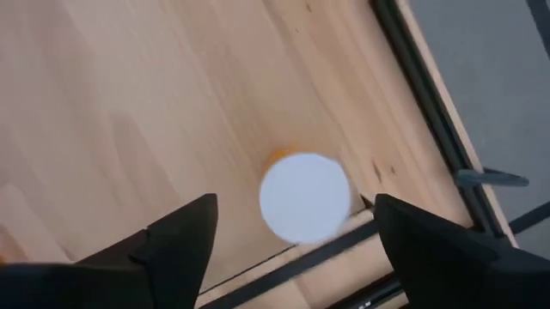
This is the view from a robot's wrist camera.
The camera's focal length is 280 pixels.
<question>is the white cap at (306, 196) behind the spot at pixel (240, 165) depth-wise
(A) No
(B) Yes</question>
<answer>(A)</answer>
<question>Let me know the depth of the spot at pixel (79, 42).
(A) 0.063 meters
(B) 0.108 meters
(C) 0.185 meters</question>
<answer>(C)</answer>
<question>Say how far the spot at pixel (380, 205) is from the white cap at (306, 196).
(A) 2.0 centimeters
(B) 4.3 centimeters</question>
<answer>(B)</answer>
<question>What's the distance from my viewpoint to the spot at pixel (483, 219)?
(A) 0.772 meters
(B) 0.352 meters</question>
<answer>(B)</answer>
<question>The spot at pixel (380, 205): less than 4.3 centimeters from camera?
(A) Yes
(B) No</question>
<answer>(B)</answer>
